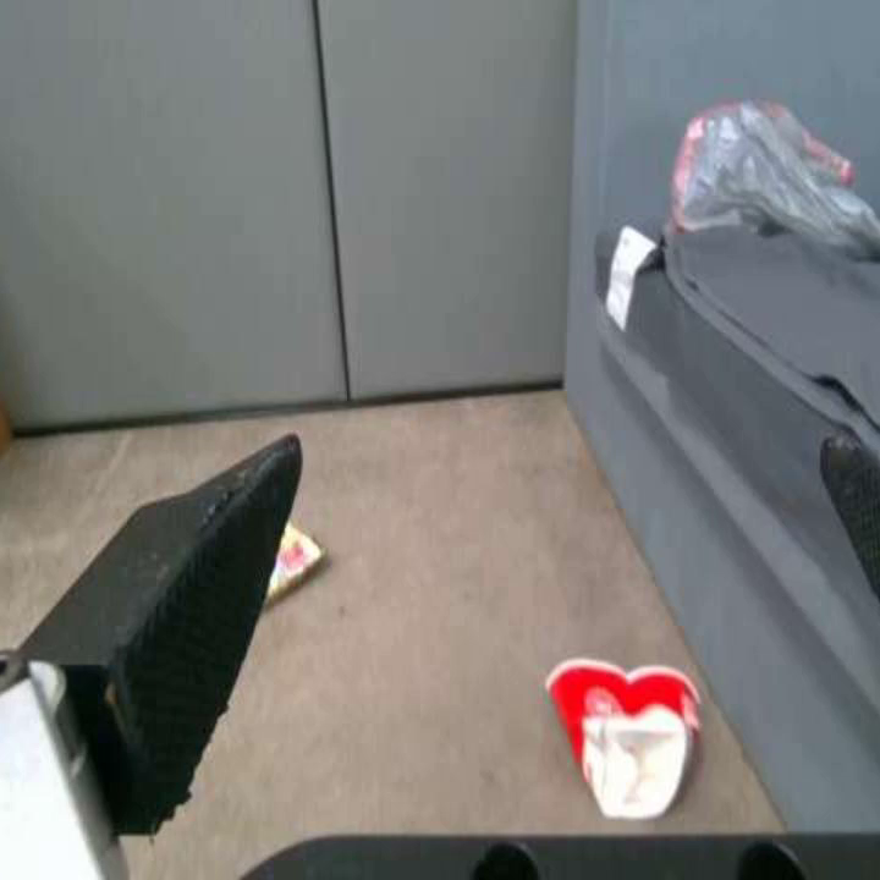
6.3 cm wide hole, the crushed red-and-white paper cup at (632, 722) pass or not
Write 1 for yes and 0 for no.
0

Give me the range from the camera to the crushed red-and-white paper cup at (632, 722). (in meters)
About 0.589 m.

